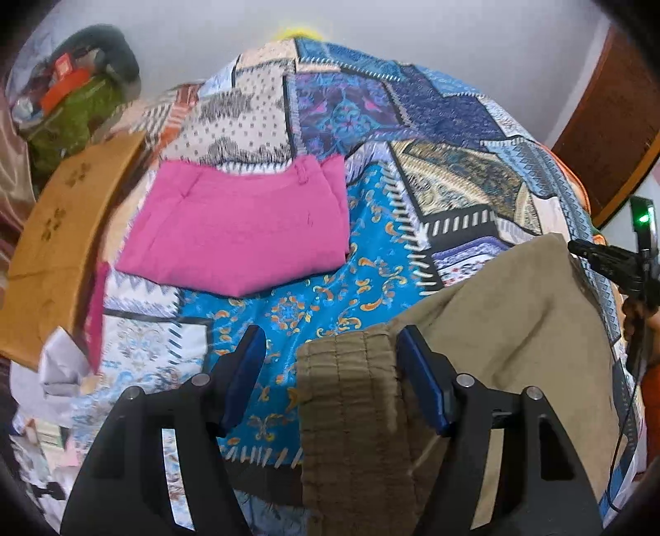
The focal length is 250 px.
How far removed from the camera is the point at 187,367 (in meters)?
0.179

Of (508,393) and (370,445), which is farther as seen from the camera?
(370,445)

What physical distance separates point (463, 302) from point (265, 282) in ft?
0.527

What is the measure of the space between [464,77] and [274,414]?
1.735 m

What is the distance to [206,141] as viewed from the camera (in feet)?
1.018

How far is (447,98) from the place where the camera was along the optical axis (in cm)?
40.3

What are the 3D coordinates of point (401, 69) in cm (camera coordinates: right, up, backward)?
(16.7, 46.6, -45.4)

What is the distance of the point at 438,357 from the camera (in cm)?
8.6

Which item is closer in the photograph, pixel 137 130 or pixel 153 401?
pixel 153 401

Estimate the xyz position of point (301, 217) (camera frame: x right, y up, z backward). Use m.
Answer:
(-0.028, 0.045, -0.234)

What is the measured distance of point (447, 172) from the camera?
227 millimetres

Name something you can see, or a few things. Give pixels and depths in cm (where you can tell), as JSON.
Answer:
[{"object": "ribbed waistband", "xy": [350, 396], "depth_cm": 10.3}, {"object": "folded pink garment", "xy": [243, 231], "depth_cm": 24.6}, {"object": "tan cardboard box", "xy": [54, 243]}, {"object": "patchwork bedspread", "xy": [330, 289], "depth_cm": 18.9}]

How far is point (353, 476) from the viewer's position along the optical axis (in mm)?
80

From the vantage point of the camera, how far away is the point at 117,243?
0.207 metres

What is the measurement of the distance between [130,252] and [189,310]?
0.299ft

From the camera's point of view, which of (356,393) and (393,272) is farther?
(393,272)

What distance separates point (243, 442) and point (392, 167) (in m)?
0.279

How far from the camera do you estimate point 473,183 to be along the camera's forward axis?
0.218m
